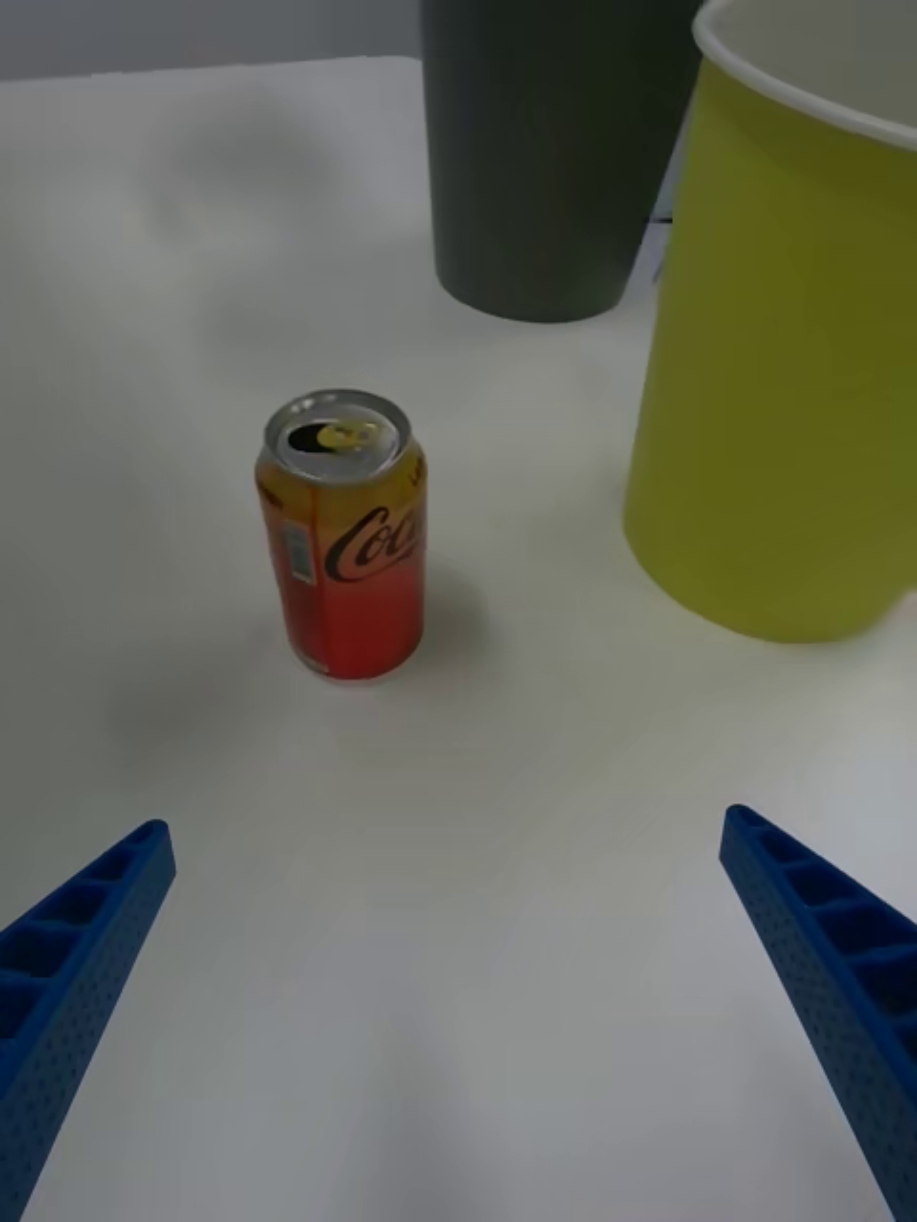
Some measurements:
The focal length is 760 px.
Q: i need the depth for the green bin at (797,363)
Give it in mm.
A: 274 mm from the camera.
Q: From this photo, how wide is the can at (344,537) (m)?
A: I'd say 0.061 m.
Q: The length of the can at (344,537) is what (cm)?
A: Approximately 12.7 cm.
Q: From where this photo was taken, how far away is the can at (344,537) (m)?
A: 0.276 m, roughly.
